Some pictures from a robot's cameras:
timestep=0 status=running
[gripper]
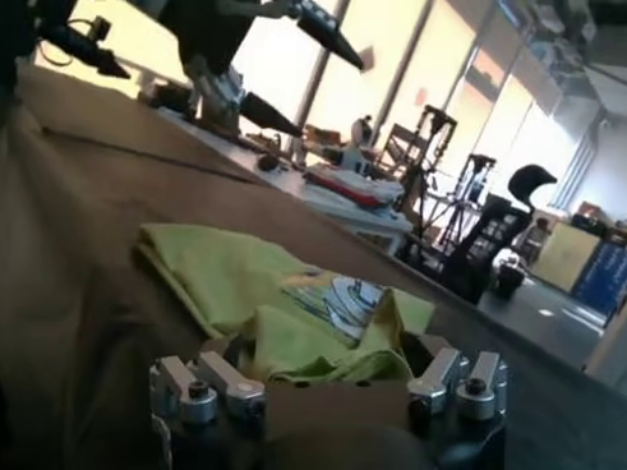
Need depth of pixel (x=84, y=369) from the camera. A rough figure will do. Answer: approximately 23 cm
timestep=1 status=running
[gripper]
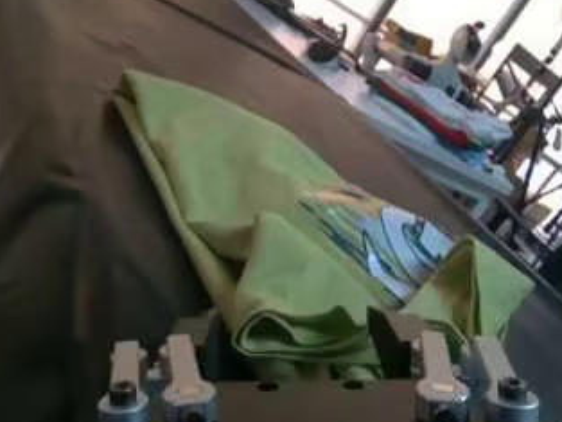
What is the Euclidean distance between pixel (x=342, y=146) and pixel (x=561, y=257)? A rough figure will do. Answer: approximately 150 cm
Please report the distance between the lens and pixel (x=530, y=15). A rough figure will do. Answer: approximately 516 cm
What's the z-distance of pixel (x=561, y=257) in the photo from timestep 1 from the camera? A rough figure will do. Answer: approximately 190 cm
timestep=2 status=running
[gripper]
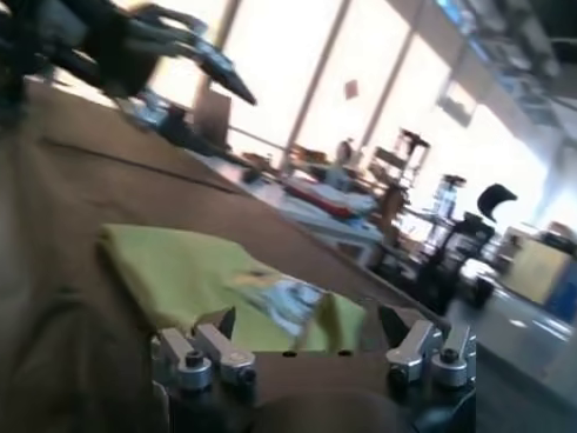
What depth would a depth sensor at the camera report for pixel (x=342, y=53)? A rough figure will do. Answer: approximately 391 cm
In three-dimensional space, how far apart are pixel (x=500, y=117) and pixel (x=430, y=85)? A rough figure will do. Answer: approximately 126 cm
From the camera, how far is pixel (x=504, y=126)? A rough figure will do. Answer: approximately 510 cm
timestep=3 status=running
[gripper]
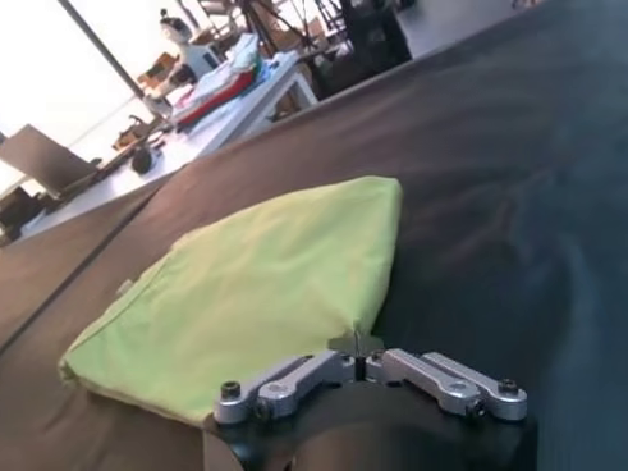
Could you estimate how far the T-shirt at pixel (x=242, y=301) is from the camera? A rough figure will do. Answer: approximately 29 cm
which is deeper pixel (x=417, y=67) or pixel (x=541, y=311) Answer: pixel (x=417, y=67)
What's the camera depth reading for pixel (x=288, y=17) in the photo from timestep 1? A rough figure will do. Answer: approximately 162 cm
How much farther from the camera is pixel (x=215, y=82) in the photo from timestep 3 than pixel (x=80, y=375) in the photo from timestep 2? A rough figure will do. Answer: 91 cm
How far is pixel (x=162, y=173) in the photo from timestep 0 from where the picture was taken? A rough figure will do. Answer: approximately 72 cm
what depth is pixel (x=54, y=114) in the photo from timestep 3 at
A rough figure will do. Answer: approximately 354 cm
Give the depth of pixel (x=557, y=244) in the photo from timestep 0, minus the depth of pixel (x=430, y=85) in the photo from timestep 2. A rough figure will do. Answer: 192 cm
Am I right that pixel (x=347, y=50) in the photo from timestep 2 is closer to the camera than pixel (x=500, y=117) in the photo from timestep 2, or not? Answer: yep
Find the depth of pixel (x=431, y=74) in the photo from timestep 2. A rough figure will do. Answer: approximately 442 cm
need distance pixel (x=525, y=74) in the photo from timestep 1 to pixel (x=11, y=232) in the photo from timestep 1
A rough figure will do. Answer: approximately 563 cm
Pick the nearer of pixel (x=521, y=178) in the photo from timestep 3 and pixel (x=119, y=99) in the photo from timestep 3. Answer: pixel (x=521, y=178) in the photo from timestep 3
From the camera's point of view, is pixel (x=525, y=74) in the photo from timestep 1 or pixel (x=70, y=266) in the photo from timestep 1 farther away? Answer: pixel (x=525, y=74) in the photo from timestep 1
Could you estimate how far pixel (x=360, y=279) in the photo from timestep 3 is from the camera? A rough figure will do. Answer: approximately 26 cm
